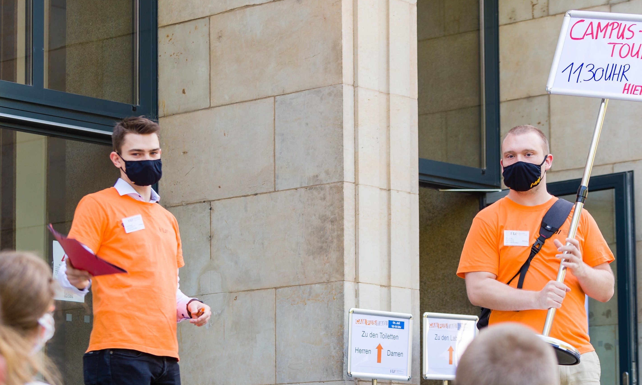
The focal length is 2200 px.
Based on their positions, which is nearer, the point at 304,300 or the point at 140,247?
the point at 140,247

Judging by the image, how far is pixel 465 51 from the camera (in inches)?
747

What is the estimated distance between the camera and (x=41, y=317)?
19.2 feet

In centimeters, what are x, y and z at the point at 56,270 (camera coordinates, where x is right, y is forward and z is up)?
(-170, 1414, -50)

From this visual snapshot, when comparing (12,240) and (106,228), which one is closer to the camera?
(106,228)

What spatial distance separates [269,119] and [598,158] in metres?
4.16

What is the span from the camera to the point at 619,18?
1187 centimetres

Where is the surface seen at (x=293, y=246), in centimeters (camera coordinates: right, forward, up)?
(-18, 1412, -35)

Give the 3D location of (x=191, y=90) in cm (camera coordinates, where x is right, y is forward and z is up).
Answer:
(-91, 1556, 72)

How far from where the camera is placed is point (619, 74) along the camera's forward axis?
11836mm

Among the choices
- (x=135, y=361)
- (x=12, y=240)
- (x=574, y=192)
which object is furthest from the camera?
(x=574, y=192)

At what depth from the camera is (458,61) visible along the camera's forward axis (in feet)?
61.9

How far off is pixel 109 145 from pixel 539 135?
16.3 feet

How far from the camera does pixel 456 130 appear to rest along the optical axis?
61.3ft

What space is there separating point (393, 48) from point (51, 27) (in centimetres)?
226

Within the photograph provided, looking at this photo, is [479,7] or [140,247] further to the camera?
[479,7]

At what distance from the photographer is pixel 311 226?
14.0 m

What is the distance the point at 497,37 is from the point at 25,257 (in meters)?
13.7

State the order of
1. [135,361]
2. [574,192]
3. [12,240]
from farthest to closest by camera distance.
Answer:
[574,192] > [12,240] > [135,361]

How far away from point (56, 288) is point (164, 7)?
10.1m

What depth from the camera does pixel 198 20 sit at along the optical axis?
15.7 meters

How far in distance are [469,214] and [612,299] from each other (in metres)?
1.93

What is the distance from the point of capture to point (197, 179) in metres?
15.3
